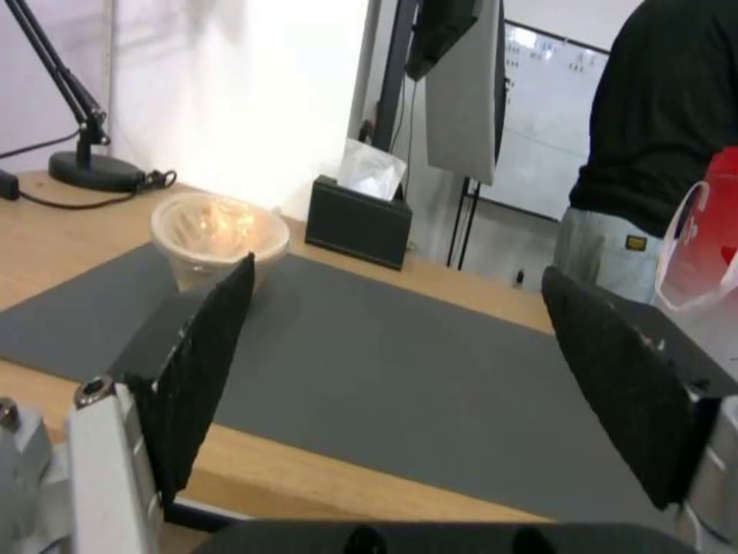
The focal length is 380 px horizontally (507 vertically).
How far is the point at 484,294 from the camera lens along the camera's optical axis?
0.75 meters

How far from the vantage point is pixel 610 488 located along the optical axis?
1.095 feet

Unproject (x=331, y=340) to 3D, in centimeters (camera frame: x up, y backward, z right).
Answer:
(-5.4, -43.2, -4.0)

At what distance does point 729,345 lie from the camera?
44.6 cm

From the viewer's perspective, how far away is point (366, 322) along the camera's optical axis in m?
0.49

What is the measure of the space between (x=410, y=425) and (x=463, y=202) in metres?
2.54

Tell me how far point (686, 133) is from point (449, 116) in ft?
3.41

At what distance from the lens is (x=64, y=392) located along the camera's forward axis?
0.27 meters

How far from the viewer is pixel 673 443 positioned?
0.08m

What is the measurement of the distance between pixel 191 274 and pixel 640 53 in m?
1.27

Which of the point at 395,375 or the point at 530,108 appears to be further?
the point at 530,108

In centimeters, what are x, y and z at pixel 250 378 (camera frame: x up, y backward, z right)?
(-6.8, -33.6, -10.5)

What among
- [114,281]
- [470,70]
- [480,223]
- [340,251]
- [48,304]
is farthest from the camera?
[480,223]

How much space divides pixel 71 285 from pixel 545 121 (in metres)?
2.77

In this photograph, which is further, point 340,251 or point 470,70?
point 470,70

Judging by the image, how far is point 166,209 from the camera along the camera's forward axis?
1.363ft

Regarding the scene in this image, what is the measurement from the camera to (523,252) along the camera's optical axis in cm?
293.6

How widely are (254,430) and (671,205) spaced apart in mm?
1187

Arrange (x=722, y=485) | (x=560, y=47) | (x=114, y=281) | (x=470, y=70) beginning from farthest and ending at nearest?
(x=560, y=47) > (x=470, y=70) > (x=114, y=281) > (x=722, y=485)

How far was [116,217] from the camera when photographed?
56.1 centimetres

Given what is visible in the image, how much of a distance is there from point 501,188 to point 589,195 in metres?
1.52

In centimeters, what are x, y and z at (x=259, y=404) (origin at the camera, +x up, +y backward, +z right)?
(-7.9, -31.2, -9.0)

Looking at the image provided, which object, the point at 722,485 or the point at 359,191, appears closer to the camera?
the point at 722,485
